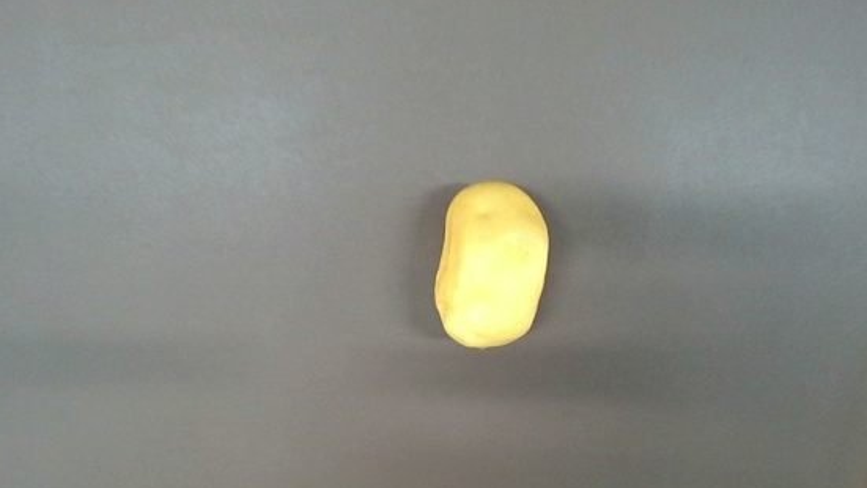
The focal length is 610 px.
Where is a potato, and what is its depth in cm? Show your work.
Position in the image: (494, 262)
Edges: (479, 347), (505, 183)
Size in the image = √((505 − 479)² + (347 − 183)²) = 166 px
Real size ≈ 8.7 cm
Distance from the camera = focal length × real size / size in the image = 610 × 8.7 / 166 = 32.0 cm
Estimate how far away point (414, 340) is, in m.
0.365
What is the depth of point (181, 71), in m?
0.330
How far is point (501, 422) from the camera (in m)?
0.376
